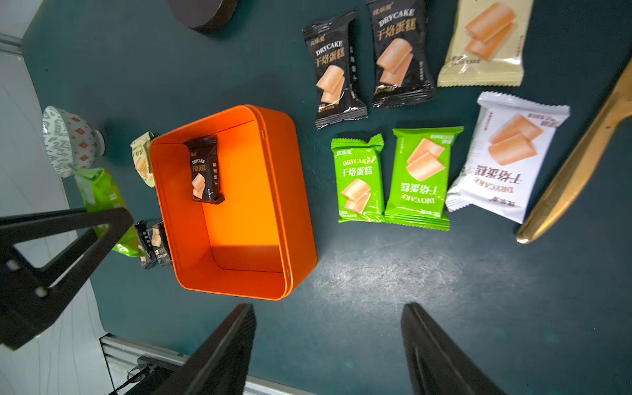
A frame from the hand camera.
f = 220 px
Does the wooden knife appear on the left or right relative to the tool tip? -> right
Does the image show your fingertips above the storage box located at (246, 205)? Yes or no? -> no
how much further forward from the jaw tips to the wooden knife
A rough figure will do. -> 9 cm
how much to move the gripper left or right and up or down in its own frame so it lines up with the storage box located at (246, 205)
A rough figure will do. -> left: 11 cm, down: 6 cm
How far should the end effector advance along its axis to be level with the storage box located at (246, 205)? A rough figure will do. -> 20 cm
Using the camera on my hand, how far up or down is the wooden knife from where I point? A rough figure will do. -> up: 4 cm
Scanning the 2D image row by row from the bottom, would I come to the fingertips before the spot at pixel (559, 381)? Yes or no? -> no
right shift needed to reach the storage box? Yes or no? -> no
